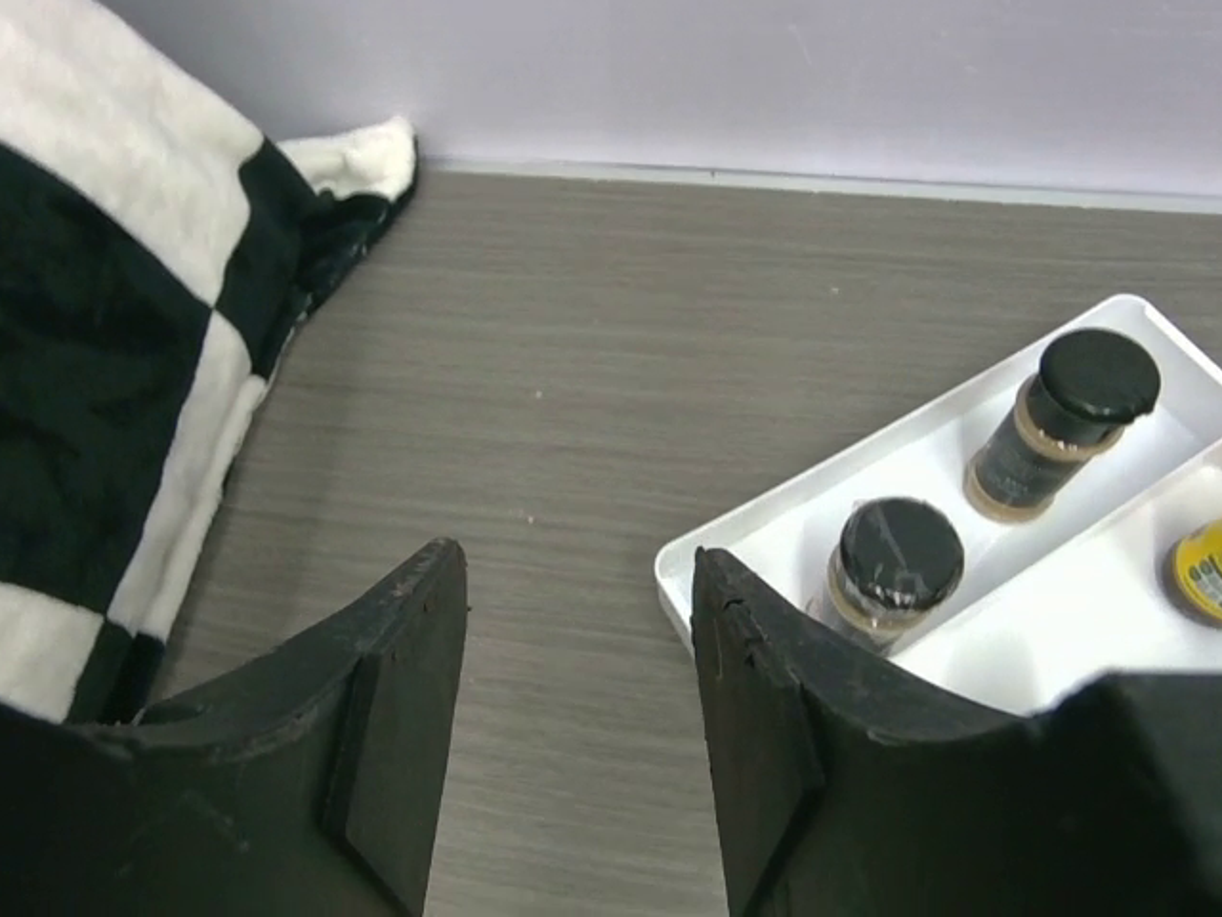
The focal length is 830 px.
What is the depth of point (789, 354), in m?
0.44
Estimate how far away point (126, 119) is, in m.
0.35
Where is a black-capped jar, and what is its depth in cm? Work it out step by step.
Location: (1087, 392)
Endpoints: (1022, 388), (1088, 459)
Size in the image = √((1088 − 1022)² + (459 − 388)²) = 97 px
Physical size ≈ 3.7 cm
Distance from the camera = focal length × physical size / size in the image = 830 × 3.7 / 97 = 31.7 cm
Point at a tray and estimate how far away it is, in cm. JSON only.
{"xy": [907, 459], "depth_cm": 40.3}
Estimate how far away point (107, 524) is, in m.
0.32
